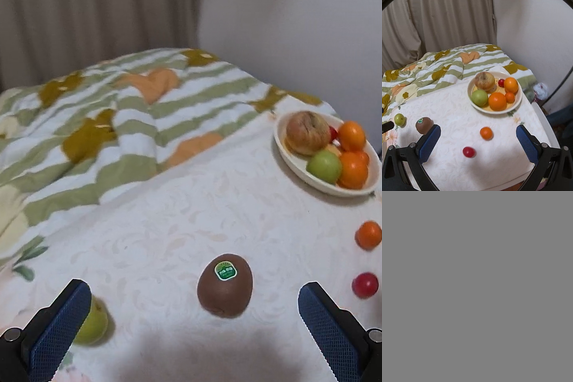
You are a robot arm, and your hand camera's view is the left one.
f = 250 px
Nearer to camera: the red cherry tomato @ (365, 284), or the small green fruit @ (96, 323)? The small green fruit.
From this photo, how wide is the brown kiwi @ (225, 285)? 5.2 centimetres.
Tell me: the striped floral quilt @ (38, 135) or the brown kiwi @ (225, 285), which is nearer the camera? The brown kiwi.
